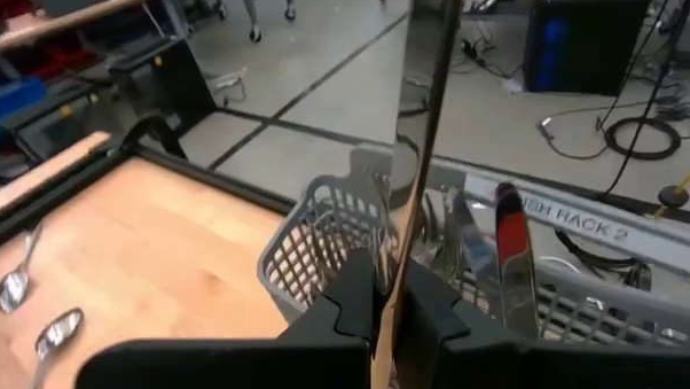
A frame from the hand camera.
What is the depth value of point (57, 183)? 2.1 ft.
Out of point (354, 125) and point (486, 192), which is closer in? Point (486, 192).
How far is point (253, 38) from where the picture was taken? 11.8 ft.
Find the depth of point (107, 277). 1.6 ft.
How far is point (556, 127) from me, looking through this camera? 6.3 ft.
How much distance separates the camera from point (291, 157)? 6.9 ft.
